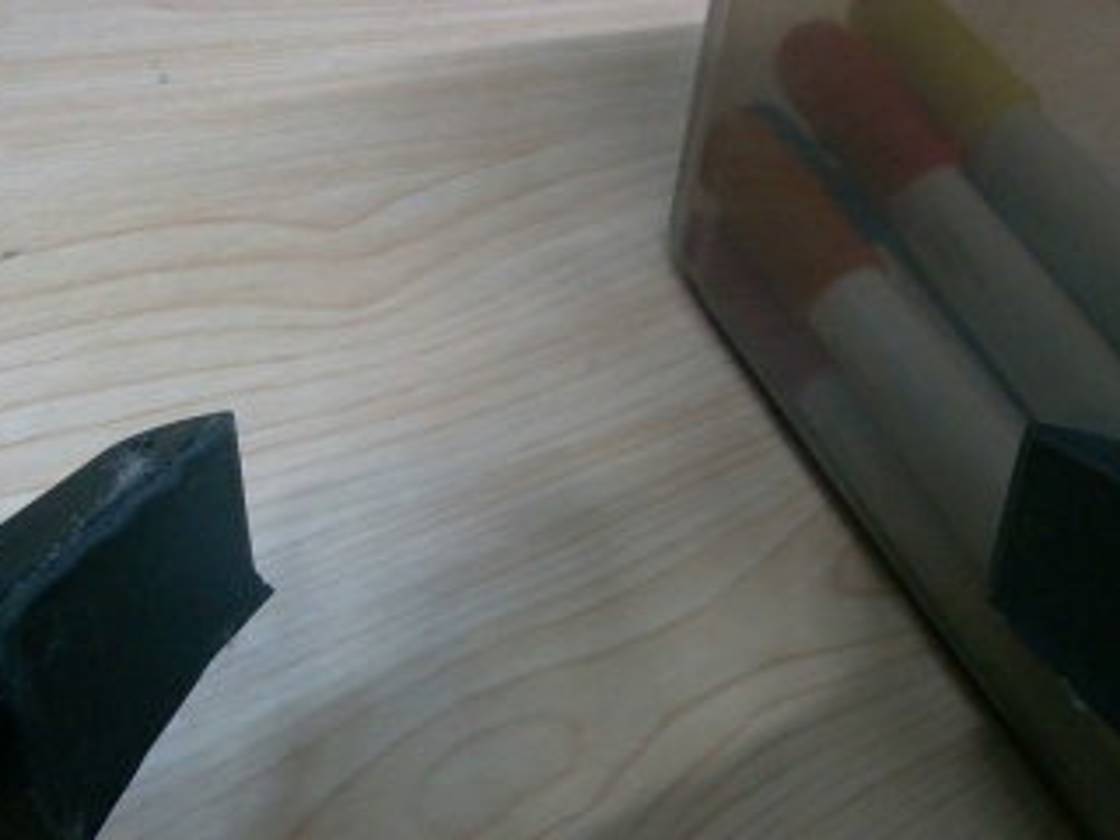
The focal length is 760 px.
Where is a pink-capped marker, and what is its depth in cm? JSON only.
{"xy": [1076, 390], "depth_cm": 8.4}
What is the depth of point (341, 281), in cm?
16.3
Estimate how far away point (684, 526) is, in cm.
13.8
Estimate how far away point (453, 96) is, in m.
0.21
